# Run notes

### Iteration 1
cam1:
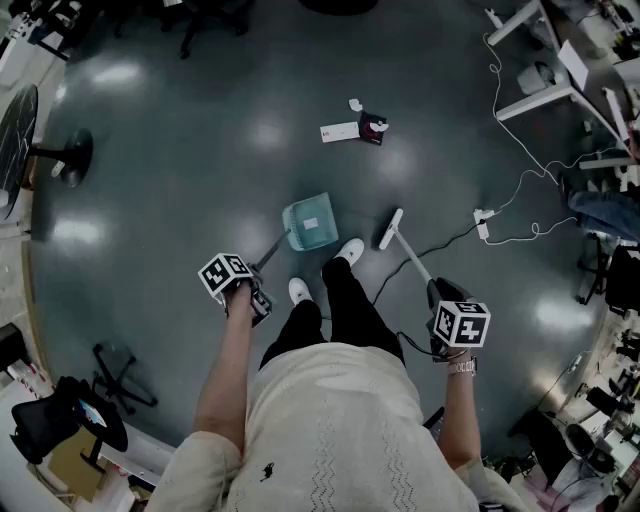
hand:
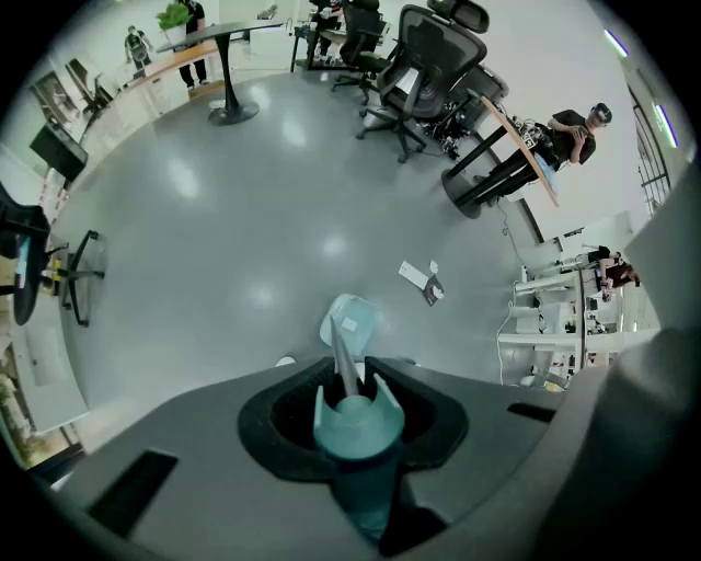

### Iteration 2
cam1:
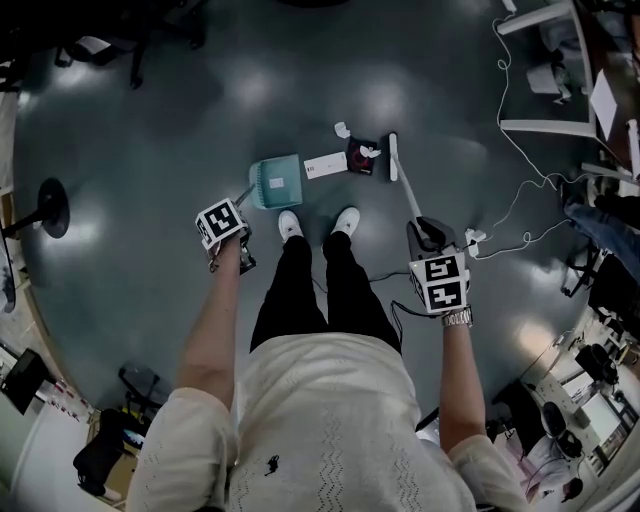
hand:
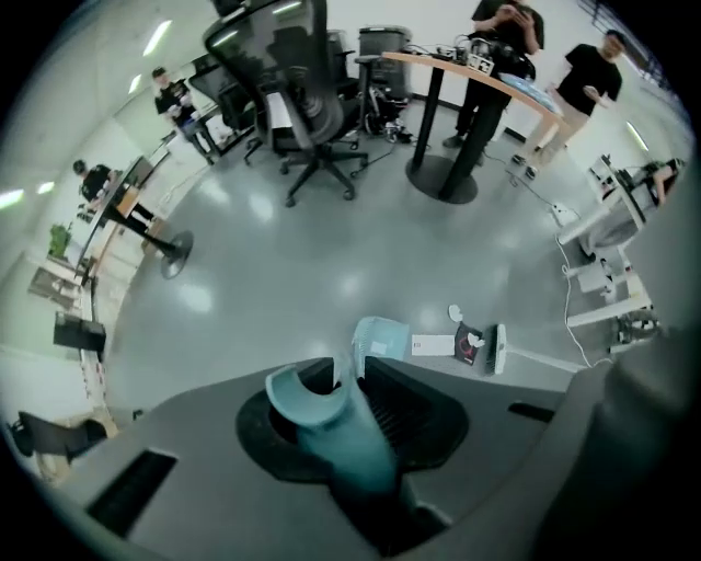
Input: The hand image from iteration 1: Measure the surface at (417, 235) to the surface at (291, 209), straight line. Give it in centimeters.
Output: 81.8cm
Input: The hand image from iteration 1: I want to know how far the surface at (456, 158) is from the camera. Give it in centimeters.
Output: 148.6cm
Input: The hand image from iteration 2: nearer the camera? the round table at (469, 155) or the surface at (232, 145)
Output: The round table at (469, 155)
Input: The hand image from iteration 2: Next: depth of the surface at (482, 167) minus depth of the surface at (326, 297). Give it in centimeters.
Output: 32.4cm
